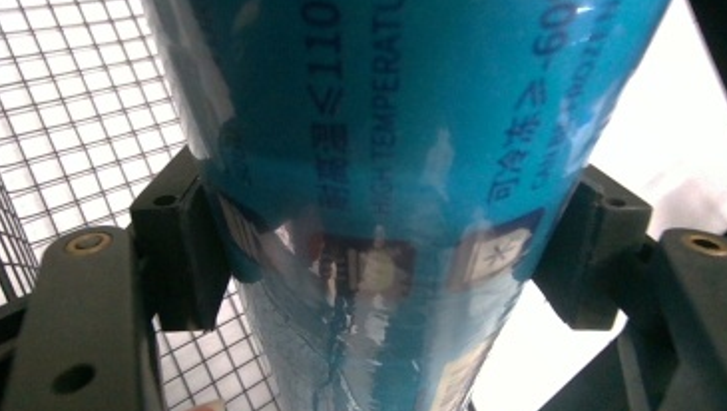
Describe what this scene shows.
A dark two-jawed gripper is around a blue item in shiny clear plastic, printed with Chinese and English text. Behind it on the left is a dark wire grid, and the background is mostly white.

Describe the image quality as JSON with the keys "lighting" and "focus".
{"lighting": "bright, washed-out background with reflections on the shiny plastic", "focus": "soft and slightly blurry"}

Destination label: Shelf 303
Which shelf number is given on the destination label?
Shelf 303

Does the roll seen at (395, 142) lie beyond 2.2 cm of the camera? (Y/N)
Y.

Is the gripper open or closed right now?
The gripper's jaws are partly open, with one on each side of a blue wrapped item.

